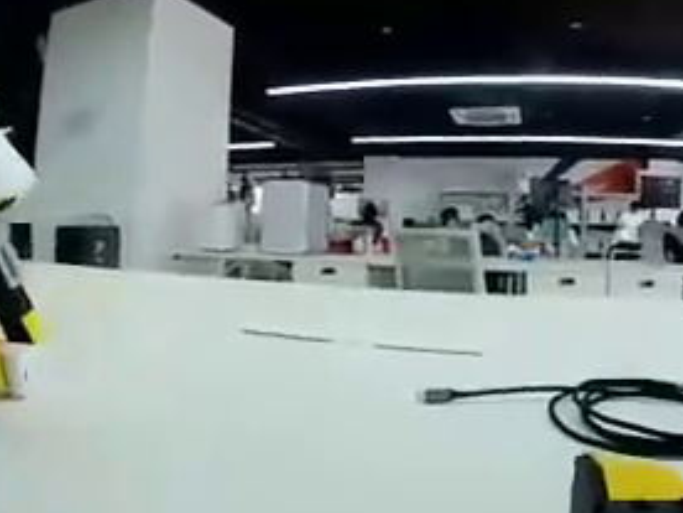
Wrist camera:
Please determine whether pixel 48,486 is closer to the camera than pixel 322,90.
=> yep
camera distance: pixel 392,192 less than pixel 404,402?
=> nope
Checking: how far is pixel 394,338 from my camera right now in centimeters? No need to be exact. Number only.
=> 67
